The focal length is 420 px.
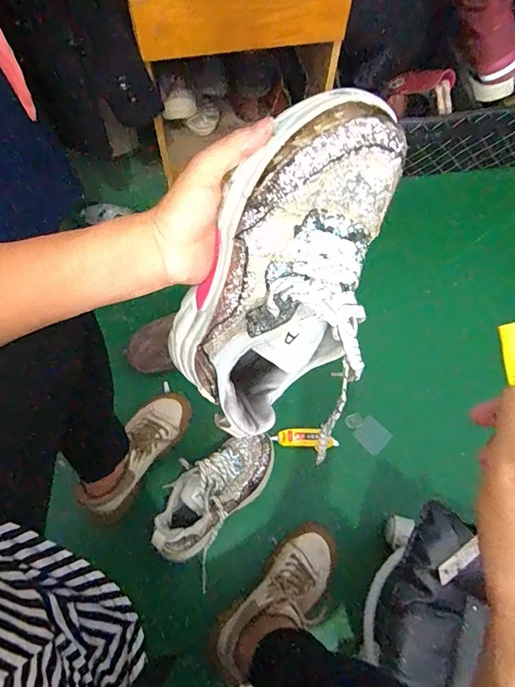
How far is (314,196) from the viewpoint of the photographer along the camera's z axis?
0.288 m

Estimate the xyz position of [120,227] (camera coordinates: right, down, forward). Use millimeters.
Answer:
(-103, -87, 307)

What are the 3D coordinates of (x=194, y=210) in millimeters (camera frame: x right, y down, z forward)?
(-46, -97, 299)

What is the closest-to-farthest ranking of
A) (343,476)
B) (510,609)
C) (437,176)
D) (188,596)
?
1. (510,609)
2. (188,596)
3. (343,476)
4. (437,176)

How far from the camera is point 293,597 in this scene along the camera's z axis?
23.16 inches

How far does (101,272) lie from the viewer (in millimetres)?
309

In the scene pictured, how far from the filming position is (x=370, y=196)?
0.292m

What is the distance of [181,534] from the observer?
0.655 meters

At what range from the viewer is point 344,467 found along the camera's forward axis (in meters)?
0.809

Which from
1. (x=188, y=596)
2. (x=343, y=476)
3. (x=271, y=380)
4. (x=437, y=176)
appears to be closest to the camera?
(x=271, y=380)

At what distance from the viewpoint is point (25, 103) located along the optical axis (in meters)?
0.598

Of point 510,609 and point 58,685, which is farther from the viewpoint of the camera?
point 58,685

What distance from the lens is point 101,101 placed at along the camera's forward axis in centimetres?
73.9

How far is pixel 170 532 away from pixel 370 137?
23.62 inches

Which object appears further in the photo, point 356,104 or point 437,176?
point 437,176

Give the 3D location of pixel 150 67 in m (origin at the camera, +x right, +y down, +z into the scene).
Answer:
(-0.199, -0.515, 0.759)

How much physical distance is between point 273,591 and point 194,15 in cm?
93.8

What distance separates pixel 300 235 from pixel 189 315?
115 mm

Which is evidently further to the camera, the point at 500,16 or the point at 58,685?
the point at 500,16

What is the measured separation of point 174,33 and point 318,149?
0.654m

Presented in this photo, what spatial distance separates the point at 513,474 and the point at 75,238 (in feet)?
1.001

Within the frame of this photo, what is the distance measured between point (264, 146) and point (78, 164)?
2.128ft

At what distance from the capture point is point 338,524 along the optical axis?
2.482 feet
